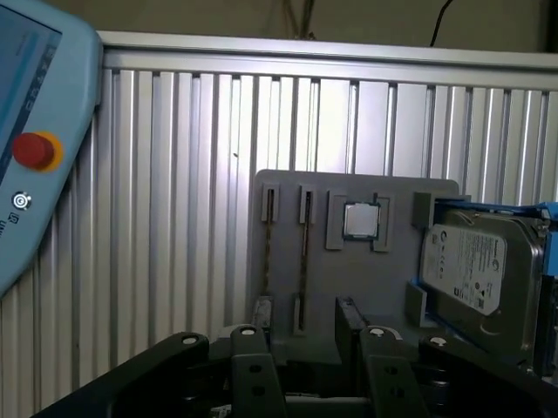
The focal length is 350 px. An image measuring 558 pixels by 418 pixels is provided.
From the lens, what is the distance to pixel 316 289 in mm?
351

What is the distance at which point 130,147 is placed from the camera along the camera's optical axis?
34.7cm

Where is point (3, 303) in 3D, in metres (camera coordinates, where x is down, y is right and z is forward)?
(0.095, -0.289, 0.356)

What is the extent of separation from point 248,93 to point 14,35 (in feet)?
0.70

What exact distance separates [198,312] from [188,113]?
0.20m

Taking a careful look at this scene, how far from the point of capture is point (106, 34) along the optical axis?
13.20 inches

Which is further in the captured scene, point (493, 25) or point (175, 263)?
point (493, 25)

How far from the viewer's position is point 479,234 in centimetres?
25.7

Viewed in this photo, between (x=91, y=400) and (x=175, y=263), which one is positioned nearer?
(x=91, y=400)

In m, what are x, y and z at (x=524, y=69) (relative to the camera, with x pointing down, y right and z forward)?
(-0.147, 0.250, 0.347)

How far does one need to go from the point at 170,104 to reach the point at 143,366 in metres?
0.30

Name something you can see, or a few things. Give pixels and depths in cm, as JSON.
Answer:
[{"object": "grey hard drive", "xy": [475, 271], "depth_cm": 25.8}, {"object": "red button", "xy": [35, 151], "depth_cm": 29.5}, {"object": "grey holder tray", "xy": [401, 288], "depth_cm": 35.3}, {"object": "square silver processor chip", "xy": [362, 220], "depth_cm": 33.6}]

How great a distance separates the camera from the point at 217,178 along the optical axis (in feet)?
1.15

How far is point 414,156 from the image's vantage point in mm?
352

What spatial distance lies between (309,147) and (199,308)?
0.20 meters

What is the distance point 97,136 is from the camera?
1.133 ft

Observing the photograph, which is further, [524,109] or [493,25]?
[493,25]

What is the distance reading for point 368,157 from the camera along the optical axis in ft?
1.15
